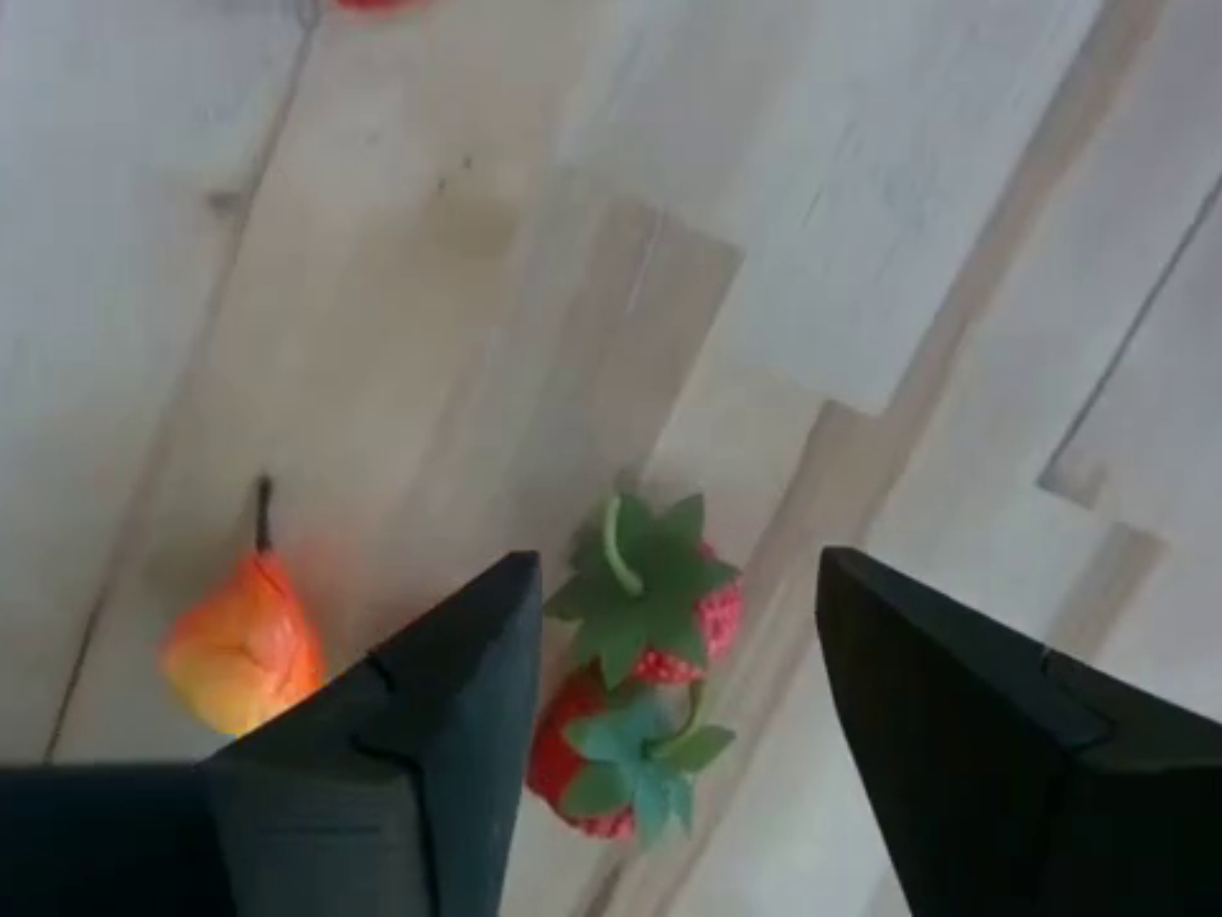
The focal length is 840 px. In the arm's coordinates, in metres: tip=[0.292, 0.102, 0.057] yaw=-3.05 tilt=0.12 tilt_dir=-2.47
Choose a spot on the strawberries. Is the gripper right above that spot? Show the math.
Strawberries: at (637, 661)
Going straight down, the gripper lands at: (637, 448)
Gap right in the picture ≈ -0.002 m
Gap up in the picture ≈ -0.038 m
Picture right, in the arm's axes = (cos(yaw), sin(yaw)) = (cos(-3.05), sin(-3.05)) = (-0.996, -0.091)
Picture up, in the arm's axes = (-sin(yaw), cos(yaw)) = (0.091, -0.996)
Move = gap right × picture right + gap up × picture up = -0.002 × (-0.996, -0.091) + (-0.038) × (0.091, -0.996) = (-0.001, 0.038) m
Goal = tip + move = (0.292, 0.102) + (-0.001, 0.038) = (0.291, 0.140) m
Distance to move = √((-0.001)² + 0.038²) = 0.038 m
Lined up (within 0.02 m)? 0.038 ≥ 0.02, so no
